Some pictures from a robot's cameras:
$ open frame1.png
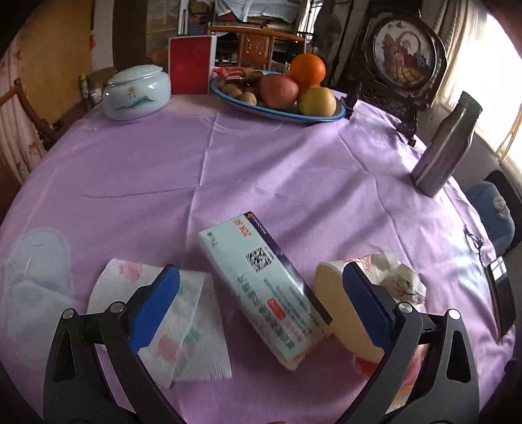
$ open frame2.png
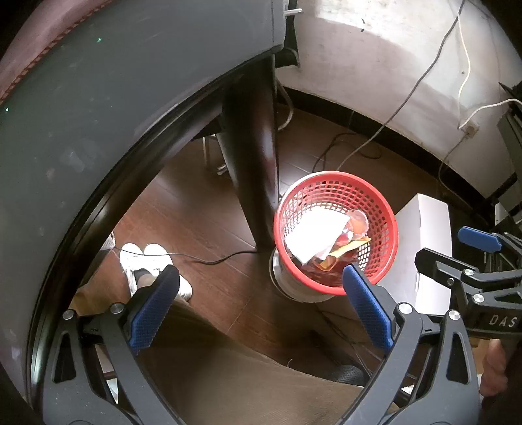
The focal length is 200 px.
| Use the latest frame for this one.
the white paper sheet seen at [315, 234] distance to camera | 34.3 centimetres. |
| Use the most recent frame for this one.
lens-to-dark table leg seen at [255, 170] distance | 30.6 centimetres. |
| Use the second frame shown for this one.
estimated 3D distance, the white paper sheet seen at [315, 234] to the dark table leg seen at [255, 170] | 15.2 centimetres. |
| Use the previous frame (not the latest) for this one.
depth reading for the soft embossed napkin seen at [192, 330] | 10.7 centimetres. |
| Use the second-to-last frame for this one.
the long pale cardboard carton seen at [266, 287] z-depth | 11.5 centimetres. |
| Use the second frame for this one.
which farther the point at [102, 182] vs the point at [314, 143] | The point at [314, 143]. |
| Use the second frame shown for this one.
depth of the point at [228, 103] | 18.6 centimetres. |
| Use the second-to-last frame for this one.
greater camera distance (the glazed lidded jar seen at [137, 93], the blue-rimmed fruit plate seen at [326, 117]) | The blue-rimmed fruit plate. |
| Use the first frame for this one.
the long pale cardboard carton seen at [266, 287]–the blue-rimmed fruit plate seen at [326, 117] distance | 33.9 centimetres. |
